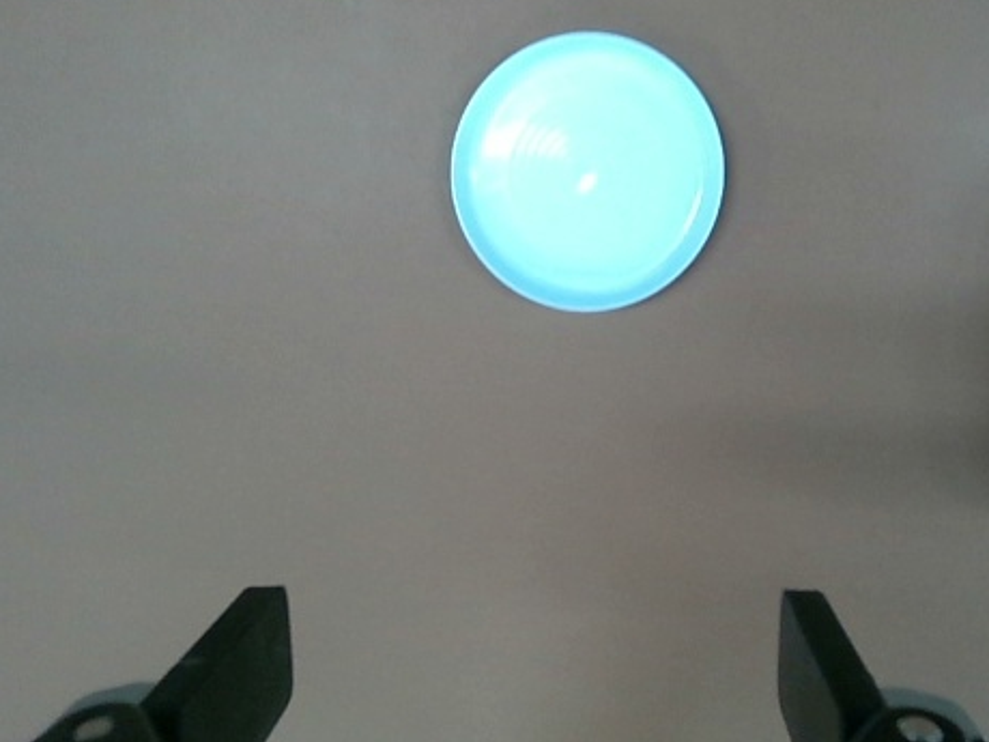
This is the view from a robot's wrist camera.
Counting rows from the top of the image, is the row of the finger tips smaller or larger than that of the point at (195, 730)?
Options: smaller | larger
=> smaller
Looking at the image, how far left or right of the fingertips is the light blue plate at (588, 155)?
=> right 0.010m
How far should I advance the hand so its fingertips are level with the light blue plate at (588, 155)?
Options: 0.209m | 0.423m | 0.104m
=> 0.423m
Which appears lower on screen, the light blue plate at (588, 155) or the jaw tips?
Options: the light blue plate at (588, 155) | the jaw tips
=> the jaw tips
